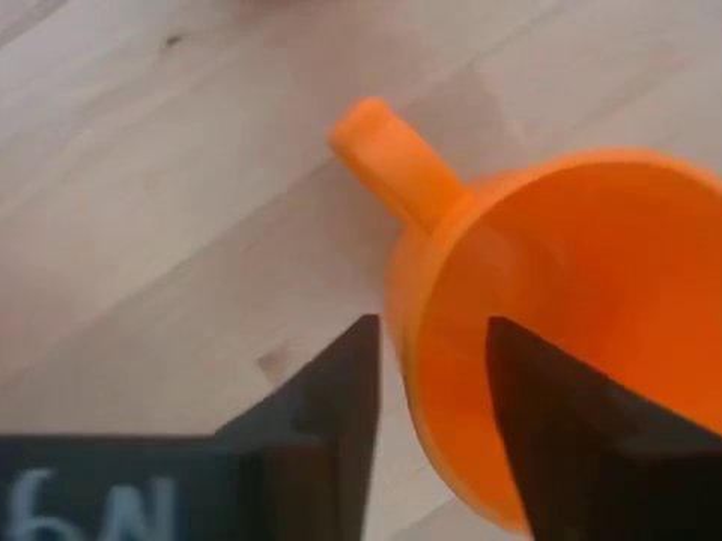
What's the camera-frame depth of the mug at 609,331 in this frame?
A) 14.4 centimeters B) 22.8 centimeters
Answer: A
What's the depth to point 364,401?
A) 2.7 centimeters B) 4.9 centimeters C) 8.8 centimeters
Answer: C
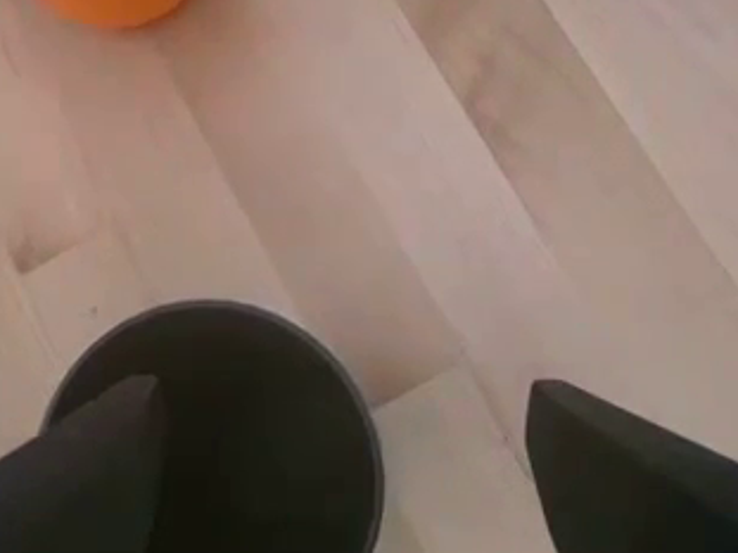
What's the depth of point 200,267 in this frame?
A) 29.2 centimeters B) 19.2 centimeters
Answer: A
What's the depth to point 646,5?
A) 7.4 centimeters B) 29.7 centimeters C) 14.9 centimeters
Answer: B
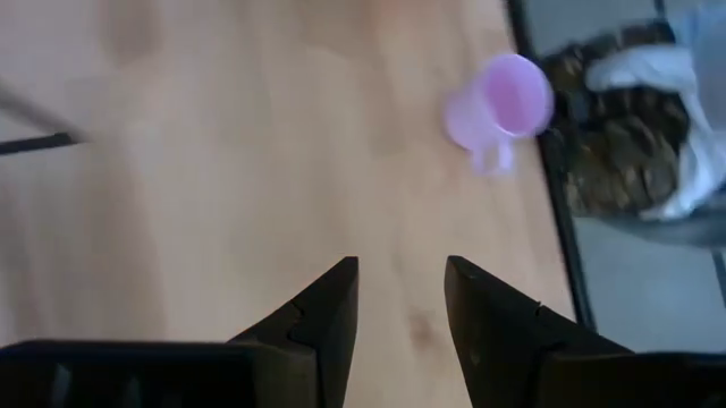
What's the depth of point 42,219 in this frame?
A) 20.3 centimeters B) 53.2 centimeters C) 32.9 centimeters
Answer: C
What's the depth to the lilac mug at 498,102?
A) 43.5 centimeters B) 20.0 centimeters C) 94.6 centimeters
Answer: A
